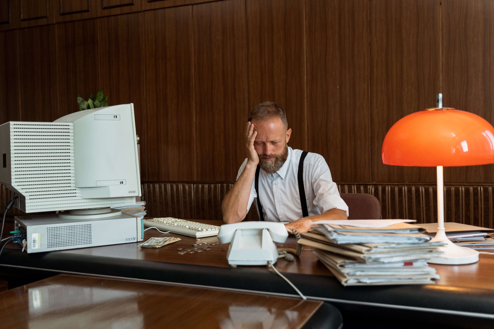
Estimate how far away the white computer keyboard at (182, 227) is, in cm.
195.1
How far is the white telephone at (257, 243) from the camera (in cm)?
130.7
